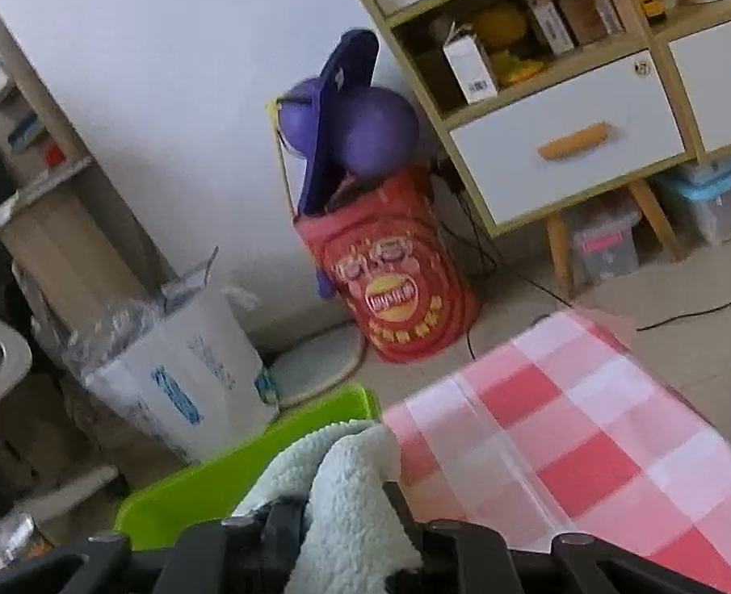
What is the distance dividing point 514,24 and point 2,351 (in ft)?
3.894

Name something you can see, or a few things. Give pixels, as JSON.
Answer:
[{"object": "green bin", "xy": [249, 465]}, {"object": "pale green fleecy cloth", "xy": [336, 520]}]

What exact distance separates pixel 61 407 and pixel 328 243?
1193 millimetres

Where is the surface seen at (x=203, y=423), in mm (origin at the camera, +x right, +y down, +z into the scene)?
(-330, 254, 1174)

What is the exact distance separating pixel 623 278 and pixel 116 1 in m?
1.182

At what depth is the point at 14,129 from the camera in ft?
4.475

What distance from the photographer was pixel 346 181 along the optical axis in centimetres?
109.9

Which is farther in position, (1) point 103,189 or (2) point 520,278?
(1) point 103,189

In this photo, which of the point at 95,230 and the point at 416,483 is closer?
the point at 416,483

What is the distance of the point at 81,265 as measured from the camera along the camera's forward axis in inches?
52.65

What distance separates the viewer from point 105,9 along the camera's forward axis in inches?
44.78

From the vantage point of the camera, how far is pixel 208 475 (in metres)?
0.469

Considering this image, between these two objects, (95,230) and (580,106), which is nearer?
(580,106)

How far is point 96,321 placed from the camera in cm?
118.0

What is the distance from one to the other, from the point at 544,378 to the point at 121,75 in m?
1.176

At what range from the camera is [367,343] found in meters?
1.345

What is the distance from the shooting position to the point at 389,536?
0.093 metres

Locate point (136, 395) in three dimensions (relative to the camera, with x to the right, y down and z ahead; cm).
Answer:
(-46.0, 19.4, 114.2)
